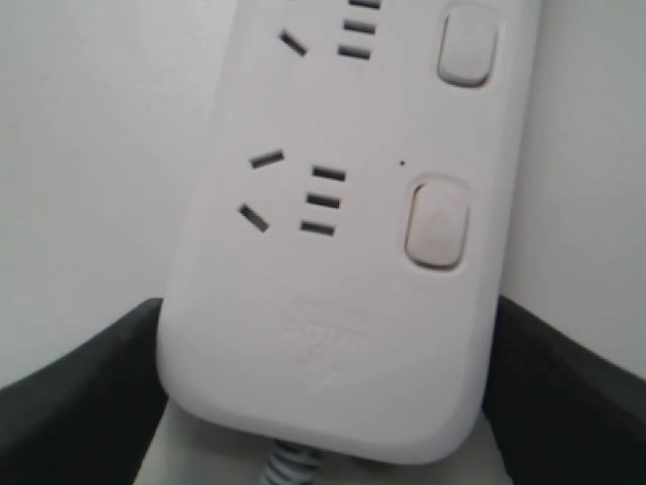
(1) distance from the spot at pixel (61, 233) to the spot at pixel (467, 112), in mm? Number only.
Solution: 108
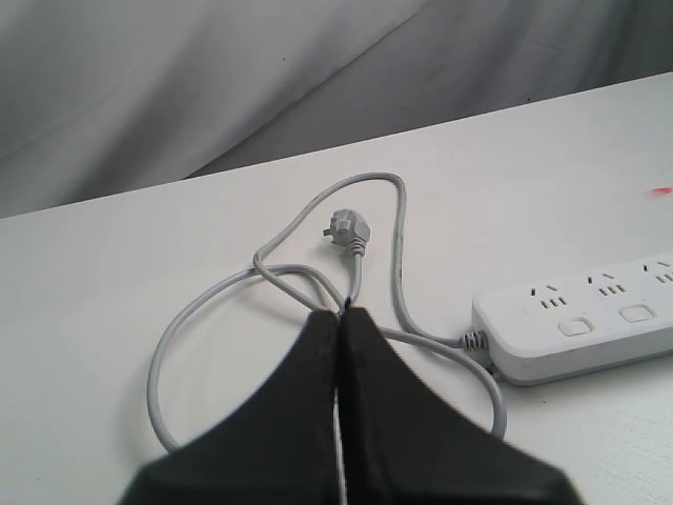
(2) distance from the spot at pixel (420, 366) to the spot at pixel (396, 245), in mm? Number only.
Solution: 149
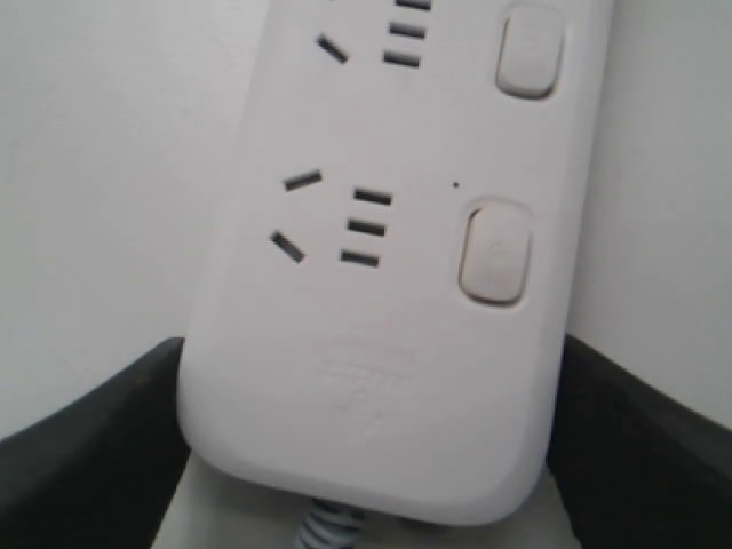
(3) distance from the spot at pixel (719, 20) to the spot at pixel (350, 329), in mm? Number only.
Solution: 127
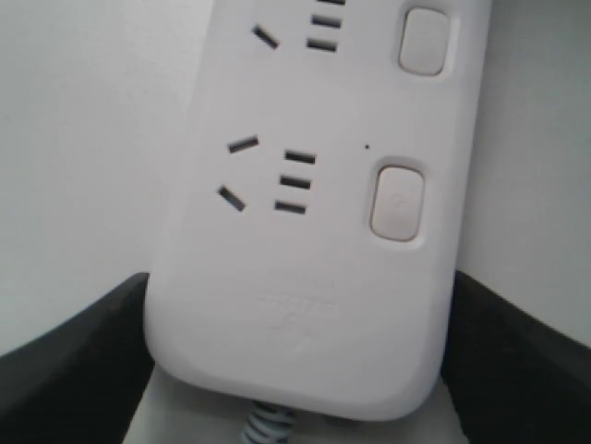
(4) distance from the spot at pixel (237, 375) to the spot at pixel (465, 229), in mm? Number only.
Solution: 77
